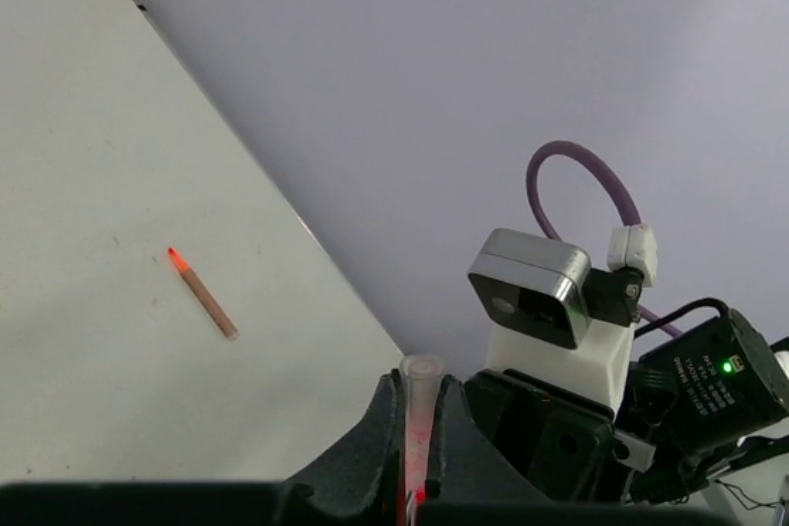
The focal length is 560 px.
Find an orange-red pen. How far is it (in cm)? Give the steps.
Position in the image: (187, 272)
Edge pixels: (168, 248), (235, 338)
Span in the image = sqrt((235 - 168)^2 + (338 - 248)^2) = 112 px
Real span ≈ 10.7 cm
Distance = focal length * real span / span in the image = 560 * 10.7 / 112 = 53.5 cm
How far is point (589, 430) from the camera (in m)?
0.198
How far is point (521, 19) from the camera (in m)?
0.670
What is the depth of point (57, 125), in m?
0.497
